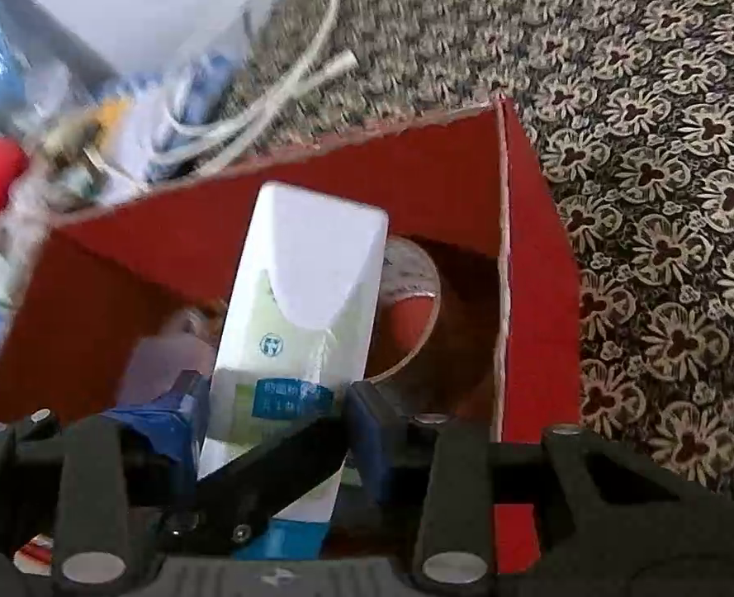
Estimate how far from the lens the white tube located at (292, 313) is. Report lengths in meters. 0.146 m or so.
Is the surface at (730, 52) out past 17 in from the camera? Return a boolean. false
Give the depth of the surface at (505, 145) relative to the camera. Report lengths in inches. 8.0 in or so.
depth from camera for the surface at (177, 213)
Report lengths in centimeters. Around 31.6 cm.
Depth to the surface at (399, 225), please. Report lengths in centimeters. Close to 29.5 cm.
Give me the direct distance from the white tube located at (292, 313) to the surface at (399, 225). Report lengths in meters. Roughly 0.158 m in a straight line.
